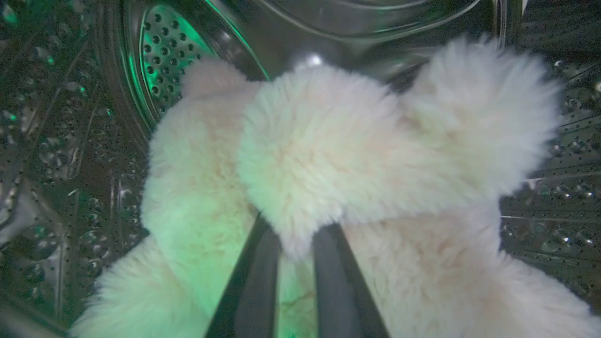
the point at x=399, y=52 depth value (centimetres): 31
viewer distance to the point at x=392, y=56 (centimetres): 31
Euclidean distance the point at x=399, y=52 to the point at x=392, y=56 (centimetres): 1
